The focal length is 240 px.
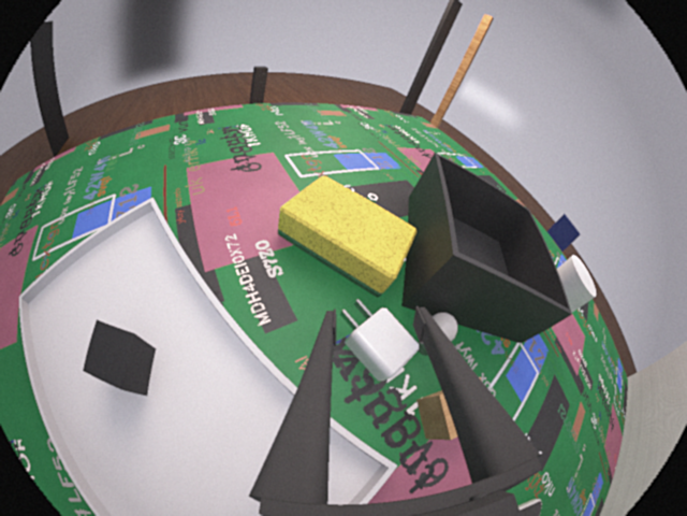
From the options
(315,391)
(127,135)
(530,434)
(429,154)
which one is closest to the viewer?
(315,391)

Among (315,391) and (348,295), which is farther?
(348,295)

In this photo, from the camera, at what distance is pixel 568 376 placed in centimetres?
17.3

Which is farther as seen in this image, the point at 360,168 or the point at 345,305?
the point at 360,168

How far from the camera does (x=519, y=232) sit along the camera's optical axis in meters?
0.237

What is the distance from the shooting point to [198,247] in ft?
0.506

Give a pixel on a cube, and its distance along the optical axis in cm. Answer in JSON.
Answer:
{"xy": [119, 358], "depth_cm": 6.9}

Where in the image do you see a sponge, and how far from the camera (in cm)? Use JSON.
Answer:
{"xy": [347, 233], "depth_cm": 16.2}

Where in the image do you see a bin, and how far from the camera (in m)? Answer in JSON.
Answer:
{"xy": [486, 241], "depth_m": 0.264}

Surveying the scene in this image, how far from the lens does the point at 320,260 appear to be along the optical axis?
17.6cm

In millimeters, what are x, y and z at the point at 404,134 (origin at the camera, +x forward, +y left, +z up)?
(414, -119, 242)

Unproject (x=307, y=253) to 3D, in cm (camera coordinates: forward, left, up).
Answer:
(17.7, 2.7, 0.4)

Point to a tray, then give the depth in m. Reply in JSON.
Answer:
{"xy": [189, 389], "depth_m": 0.097}

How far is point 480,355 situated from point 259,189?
9.73 inches

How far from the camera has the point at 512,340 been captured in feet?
0.596

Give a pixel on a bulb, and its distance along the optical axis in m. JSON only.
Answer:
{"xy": [447, 327], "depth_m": 0.148}

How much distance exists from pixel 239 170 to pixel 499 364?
1.025 ft

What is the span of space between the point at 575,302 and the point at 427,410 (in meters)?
0.193

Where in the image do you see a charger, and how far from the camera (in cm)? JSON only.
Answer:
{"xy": [380, 342], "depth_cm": 13.0}

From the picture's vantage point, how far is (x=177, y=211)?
16.7cm

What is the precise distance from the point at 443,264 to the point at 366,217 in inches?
2.81

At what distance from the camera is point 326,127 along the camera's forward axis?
33.4 centimetres

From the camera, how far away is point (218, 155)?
8.86 inches
